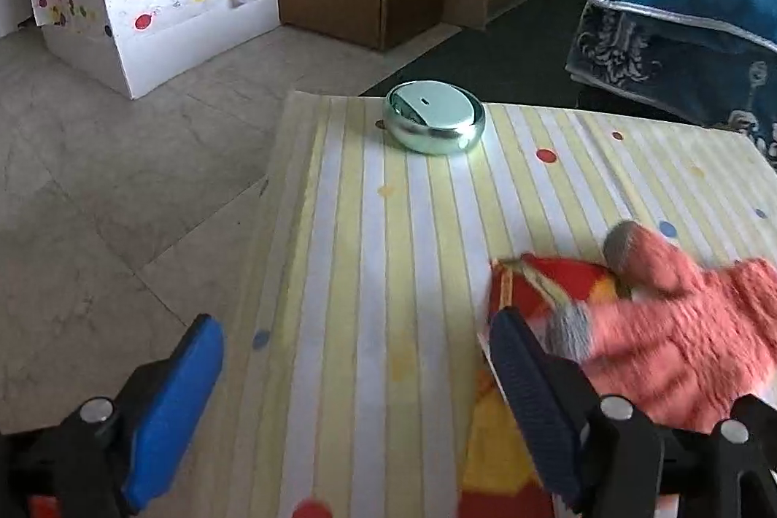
The vertical direction in the picture that takes the round green metal tin at column 434, row 115 to the glove is down.
toward the round green metal tin at column 434, row 115, the camera-relative depth direction for the glove: farther
Moving the glove over to the round green metal tin at column 434, row 115 requires a horizontal shift in the frame to the left.
